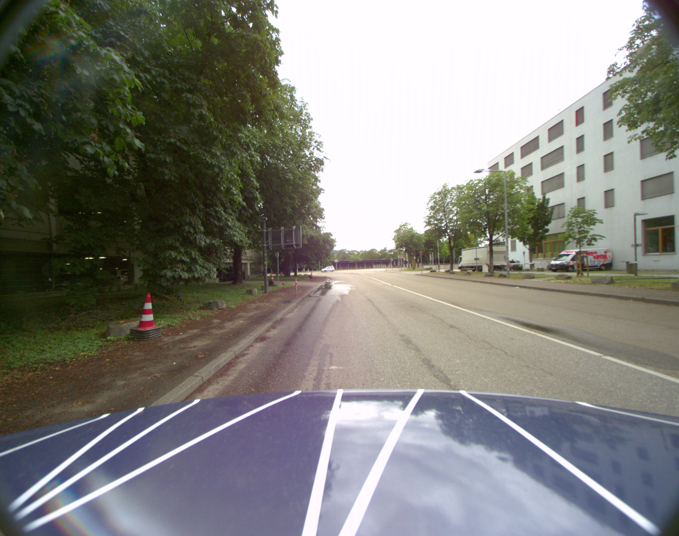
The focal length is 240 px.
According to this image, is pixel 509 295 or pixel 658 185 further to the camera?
pixel 658 185

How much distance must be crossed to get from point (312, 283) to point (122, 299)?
57.2 ft

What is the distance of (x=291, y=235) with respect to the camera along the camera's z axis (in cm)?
1416

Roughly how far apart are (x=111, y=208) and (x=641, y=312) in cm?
1519

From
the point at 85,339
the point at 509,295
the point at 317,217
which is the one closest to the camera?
the point at 85,339

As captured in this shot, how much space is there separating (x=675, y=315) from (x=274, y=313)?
11850 millimetres

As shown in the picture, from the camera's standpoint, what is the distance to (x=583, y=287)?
11.9 metres

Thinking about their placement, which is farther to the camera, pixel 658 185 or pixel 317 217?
pixel 658 185

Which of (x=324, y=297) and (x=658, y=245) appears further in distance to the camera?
(x=658, y=245)

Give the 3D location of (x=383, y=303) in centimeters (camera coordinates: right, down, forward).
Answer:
(192, 148, 1083)

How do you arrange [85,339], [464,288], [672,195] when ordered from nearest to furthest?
[85,339] < [464,288] < [672,195]

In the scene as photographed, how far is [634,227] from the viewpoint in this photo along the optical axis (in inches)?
937

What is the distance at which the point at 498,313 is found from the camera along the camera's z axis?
25.5 ft

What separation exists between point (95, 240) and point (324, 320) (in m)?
6.49

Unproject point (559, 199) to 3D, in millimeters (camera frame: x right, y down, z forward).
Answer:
(29057, -9412, 31612)

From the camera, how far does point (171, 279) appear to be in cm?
625

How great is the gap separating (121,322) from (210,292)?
8.09 m

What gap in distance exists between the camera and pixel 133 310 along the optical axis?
7.84 m

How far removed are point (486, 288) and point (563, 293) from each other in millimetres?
3683

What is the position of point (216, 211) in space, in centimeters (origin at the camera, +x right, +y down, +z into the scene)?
(-448, -215, 860)

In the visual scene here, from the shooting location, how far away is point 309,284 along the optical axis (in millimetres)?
23621

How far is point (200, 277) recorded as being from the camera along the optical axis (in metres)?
7.15

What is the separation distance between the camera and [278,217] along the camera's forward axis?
20.5 m
